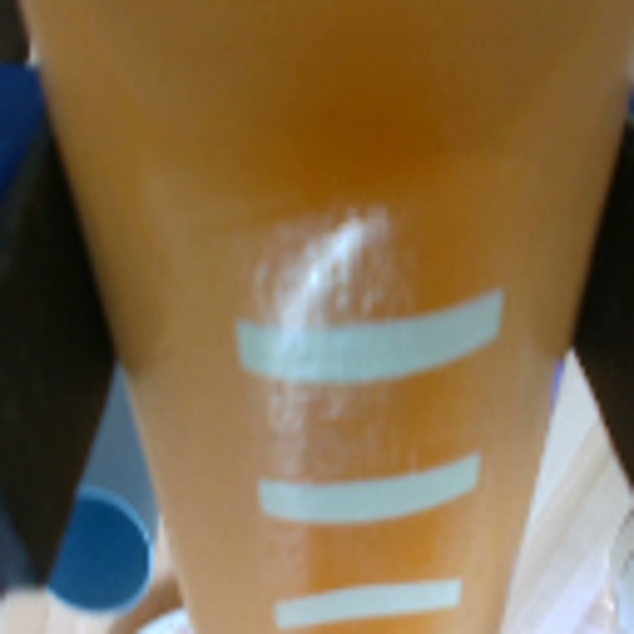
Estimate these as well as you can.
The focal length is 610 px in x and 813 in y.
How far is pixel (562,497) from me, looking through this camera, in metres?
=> It's roughly 0.548 m from the lens.
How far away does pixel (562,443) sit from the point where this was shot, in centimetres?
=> 52.1 cm or so.
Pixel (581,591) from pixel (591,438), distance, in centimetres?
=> Estimated: 15.3 cm.
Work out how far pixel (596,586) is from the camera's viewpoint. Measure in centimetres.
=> Its depth is about 60.1 cm.
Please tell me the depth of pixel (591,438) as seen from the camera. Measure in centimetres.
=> Around 51.9 cm.
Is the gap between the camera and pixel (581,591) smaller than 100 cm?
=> Yes.
